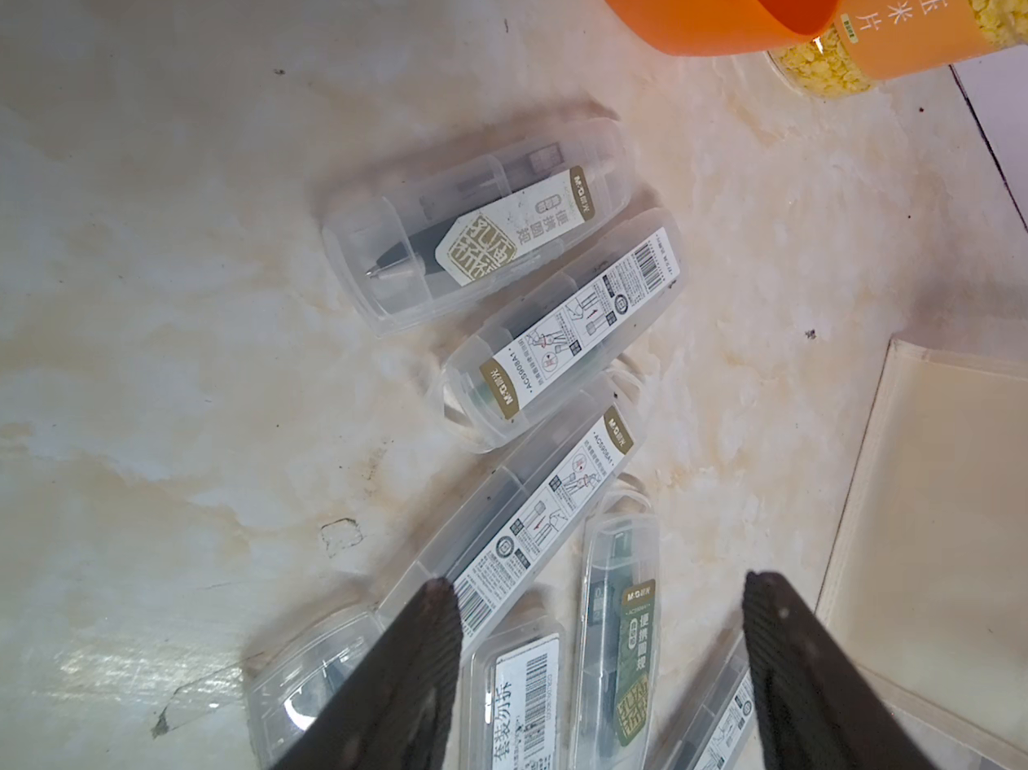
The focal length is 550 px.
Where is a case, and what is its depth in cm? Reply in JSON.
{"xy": [445, 238], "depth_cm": 19.5}
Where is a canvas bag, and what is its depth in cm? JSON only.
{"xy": [983, 597], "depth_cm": 33.8}
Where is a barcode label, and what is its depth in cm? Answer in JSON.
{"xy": [652, 275], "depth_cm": 25.7}
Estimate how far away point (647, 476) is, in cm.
28.7
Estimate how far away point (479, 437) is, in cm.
22.1
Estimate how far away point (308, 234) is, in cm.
18.5
